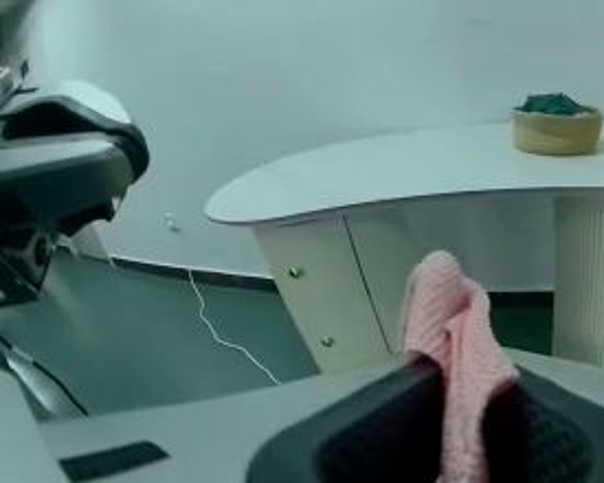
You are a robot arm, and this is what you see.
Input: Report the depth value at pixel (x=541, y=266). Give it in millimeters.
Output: The distance between the lens and pixel (x=541, y=266) is 979 millimeters.
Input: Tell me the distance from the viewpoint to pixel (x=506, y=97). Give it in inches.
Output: Pixel (x=506, y=97) is at a depth of 30.6 inches.
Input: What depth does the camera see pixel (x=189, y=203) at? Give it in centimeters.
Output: In camera coordinates, pixel (x=189, y=203) has a depth of 190.3 centimeters.
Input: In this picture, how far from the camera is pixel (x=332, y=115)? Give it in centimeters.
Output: In this image, the depth of pixel (x=332, y=115) is roughly 115.1 centimeters.
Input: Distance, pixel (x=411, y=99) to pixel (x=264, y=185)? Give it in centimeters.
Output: Measured point to point, pixel (x=411, y=99) and pixel (x=264, y=185) are 53.3 centimeters apart.
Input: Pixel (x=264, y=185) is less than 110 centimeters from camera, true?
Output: Yes
